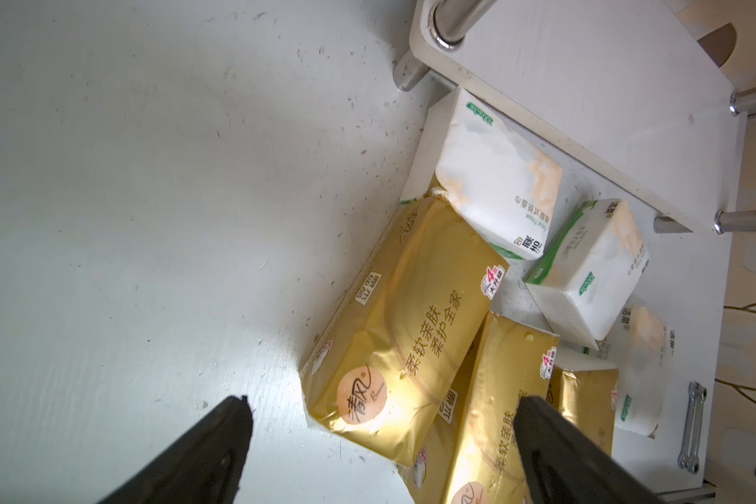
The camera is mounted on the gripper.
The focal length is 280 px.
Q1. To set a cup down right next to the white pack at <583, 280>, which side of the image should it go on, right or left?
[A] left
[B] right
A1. B

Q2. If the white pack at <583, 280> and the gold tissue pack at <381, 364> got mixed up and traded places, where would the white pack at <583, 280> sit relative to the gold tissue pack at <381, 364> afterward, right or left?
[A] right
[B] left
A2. B

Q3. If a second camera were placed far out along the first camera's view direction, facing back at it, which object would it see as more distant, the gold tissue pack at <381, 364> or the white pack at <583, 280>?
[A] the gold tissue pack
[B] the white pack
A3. A

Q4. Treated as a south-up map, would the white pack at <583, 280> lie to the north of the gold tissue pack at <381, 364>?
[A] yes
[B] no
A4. B

